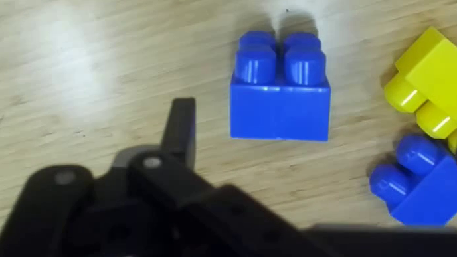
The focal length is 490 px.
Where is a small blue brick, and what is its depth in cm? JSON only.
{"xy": [279, 93], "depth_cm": 30.1}
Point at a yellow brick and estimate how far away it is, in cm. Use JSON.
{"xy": [439, 83], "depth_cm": 32.7}
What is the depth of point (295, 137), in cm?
31.3
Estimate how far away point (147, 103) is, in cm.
38.3
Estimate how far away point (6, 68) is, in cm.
38.2
